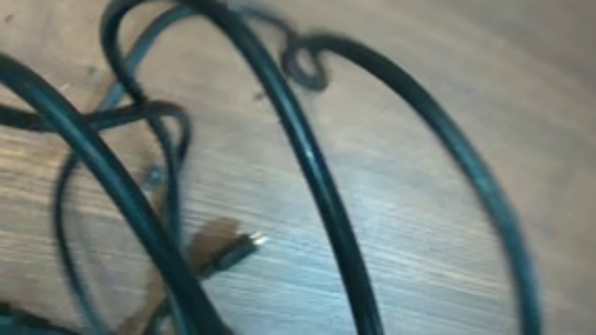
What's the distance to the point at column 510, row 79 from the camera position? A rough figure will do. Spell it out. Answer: Forty-three centimetres
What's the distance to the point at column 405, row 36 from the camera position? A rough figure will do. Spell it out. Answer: Thirty-eight centimetres
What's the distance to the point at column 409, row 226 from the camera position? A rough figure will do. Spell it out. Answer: Forty centimetres
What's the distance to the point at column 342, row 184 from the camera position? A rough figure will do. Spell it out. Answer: Thirty-seven centimetres
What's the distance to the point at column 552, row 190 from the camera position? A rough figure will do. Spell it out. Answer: Forty-six centimetres
